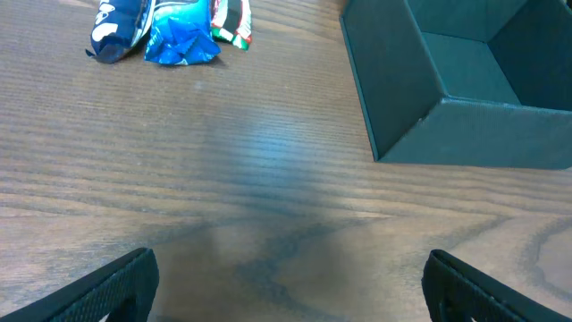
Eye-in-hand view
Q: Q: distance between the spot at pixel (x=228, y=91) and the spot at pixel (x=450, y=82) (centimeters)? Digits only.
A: 23.1
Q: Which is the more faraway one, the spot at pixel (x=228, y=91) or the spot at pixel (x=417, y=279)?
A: spot at pixel (x=228, y=91)
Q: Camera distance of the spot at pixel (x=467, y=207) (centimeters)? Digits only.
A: 23.1
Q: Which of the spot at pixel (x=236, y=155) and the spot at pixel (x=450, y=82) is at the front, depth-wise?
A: spot at pixel (x=236, y=155)
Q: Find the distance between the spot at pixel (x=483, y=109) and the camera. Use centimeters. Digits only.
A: 17.8
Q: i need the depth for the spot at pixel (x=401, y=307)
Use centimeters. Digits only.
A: 18.2
